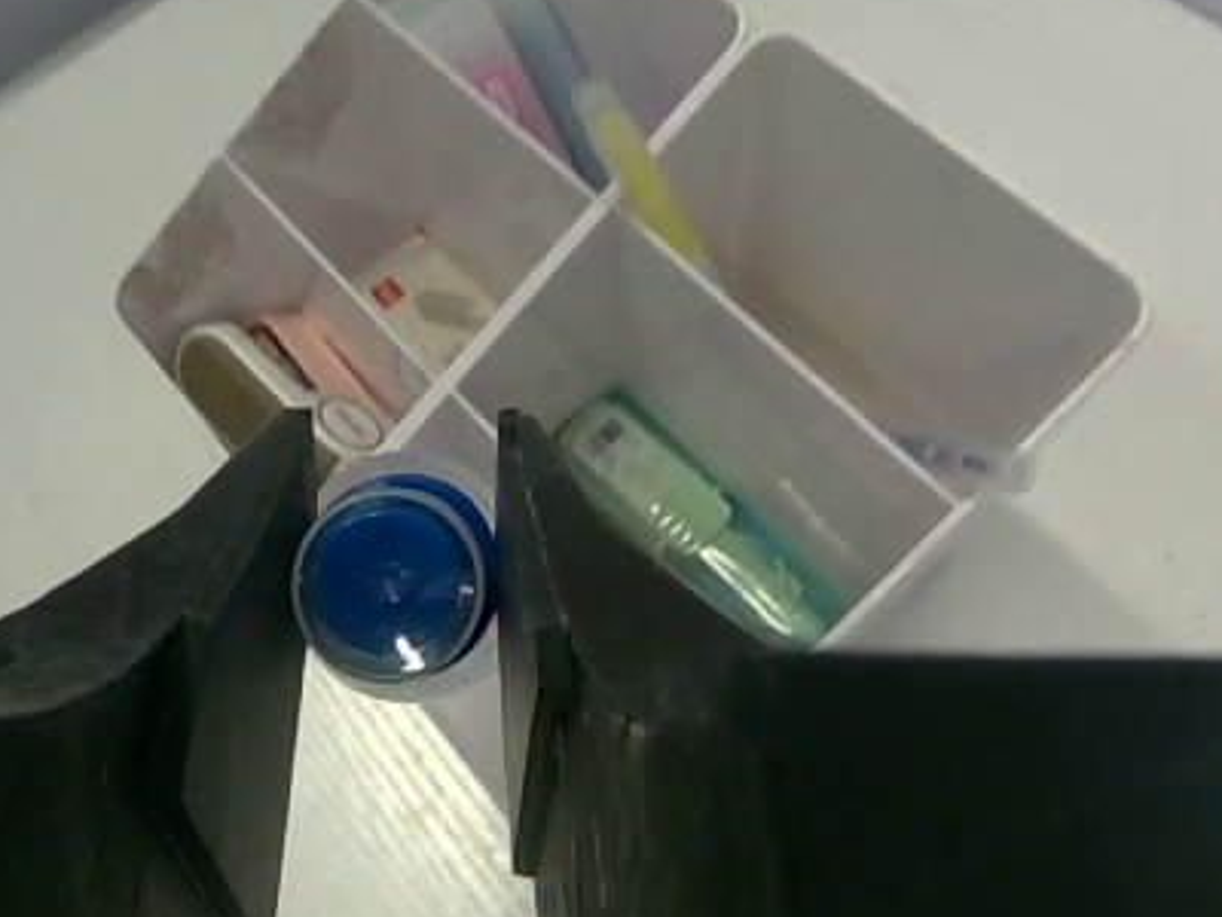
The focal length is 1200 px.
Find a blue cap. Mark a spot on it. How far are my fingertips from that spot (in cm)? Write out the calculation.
Where the fingertips would meet: pixel (404, 442), depth ≈ 14.9 cm
Blue cap: pixel (395, 563), depth ≈ 12.4 cm
Ahead = object depth - fingertip depth = 12.4 - 14.9 = -2.5 cm
Right of the fingertips ≈ 0.0 cm
Down from the fingertips ≈ 0.9 cm
Distance = √(ahead² + right² + down²) = √((-2.5)² + 0.0² + 0.9²) = 2.7 cm
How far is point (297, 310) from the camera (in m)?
0.366
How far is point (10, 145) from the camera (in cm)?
45.0
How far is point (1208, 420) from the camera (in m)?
0.337
